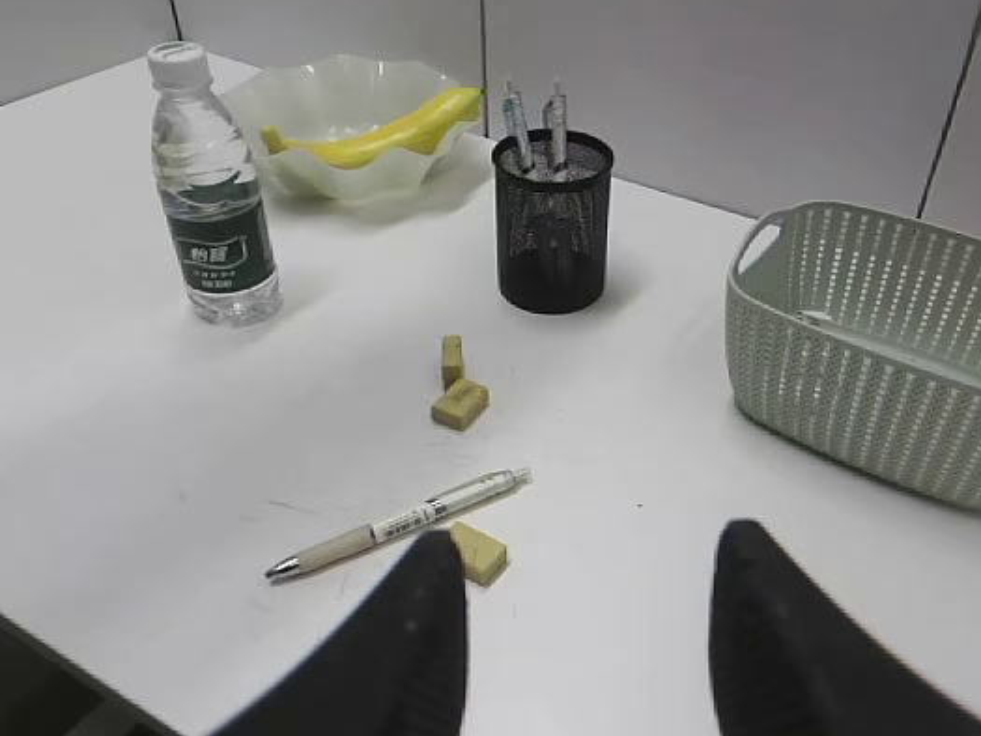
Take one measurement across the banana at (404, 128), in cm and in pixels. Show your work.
Physical size ≈ 14.4 cm
Edges: (303, 149), (478, 113)
Size in the image = √((478 − 303)² + (149 − 113)²) = 179 px
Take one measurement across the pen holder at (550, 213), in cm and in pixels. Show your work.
Physical size ≈ 7.2 cm
Edges: (497, 221), (606, 221)
Size in the image = 606 − 497 = 109 px
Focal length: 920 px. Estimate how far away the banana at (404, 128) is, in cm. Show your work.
Distance = focal length × physical size ÷ size in the image = 920 × 14.4 ÷ 179 = 74.0 cm
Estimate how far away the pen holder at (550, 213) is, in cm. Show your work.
Distance = focal length × physical size ÷ size in the image = 920 × 7.2 ÷ 109 = 60.8 cm
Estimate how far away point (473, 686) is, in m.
0.411
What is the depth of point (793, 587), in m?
0.099
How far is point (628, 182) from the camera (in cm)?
80.2
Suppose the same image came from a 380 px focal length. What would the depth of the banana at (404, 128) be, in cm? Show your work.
Distance = focal length × physical size ÷ size in the image = 380 × 14.4 ÷ 179 = 30.6 cm
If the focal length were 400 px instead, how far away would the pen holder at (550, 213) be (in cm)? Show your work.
Distance = focal length × physical size ÷ size in the image = 400 × 7.2 ÷ 109 = 26.4 cm
